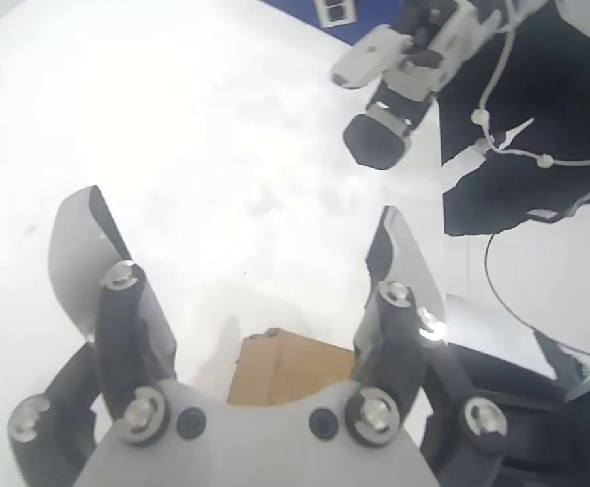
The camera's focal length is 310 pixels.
**Check: the point at (x=341, y=266) nearer than 800 millimeters to camera? Return JSON.**
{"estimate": true}

**Depth reading at the point at (x=68, y=423) (mm)? Return JSON.**
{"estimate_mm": 67}

**For the point at (x=389, y=311) and the point at (x=563, y=314), which is farther from the camera? Return JSON.**
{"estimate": "point at (x=563, y=314)"}

**Distance of the point at (x=521, y=168) from the lens (mm)? Return JSON.**
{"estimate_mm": 689}

